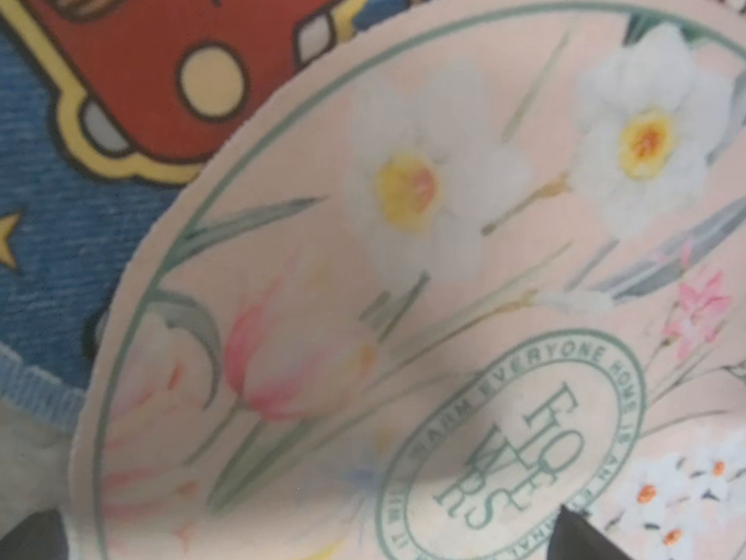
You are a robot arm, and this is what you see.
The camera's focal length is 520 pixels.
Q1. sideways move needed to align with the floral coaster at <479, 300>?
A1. Right 0.032 m

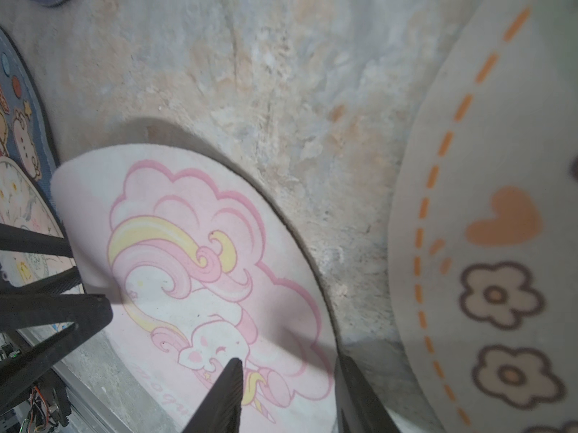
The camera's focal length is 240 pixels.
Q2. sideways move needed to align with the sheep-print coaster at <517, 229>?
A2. Right 0.056 m

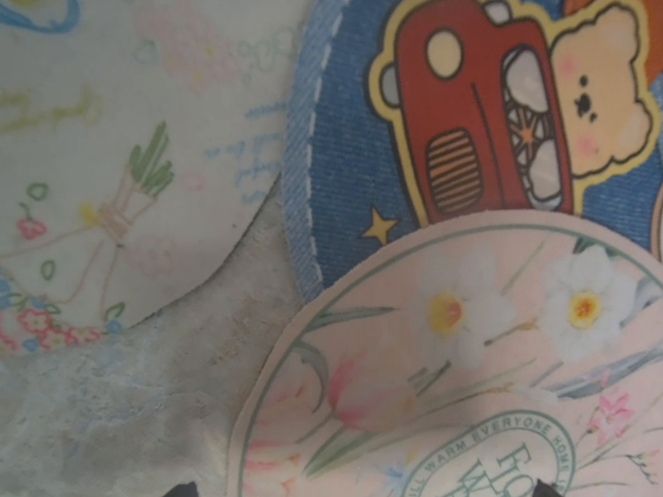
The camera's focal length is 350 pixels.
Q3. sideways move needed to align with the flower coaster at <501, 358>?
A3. Right 0.043 m

